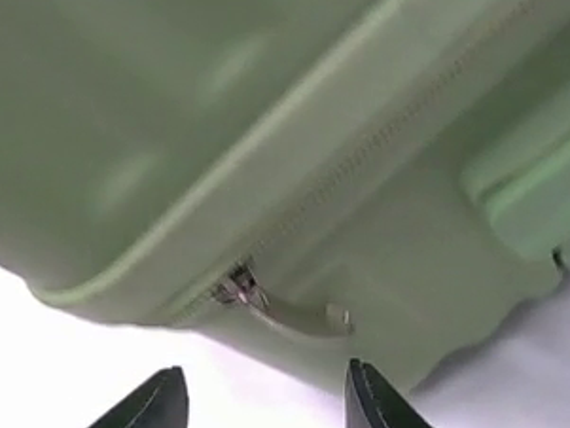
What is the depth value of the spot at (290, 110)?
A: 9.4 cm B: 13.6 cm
B
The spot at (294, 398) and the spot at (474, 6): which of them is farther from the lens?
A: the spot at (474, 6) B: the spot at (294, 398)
B
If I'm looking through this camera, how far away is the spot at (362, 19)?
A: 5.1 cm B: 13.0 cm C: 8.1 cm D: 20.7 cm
B
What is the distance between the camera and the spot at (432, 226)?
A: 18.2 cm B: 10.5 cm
A
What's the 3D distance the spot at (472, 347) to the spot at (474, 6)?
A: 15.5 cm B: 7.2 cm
A
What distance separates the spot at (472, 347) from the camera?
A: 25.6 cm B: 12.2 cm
A
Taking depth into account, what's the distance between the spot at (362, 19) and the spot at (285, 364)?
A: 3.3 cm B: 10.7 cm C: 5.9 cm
B
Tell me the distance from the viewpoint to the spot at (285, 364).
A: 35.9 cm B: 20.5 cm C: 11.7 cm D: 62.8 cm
B
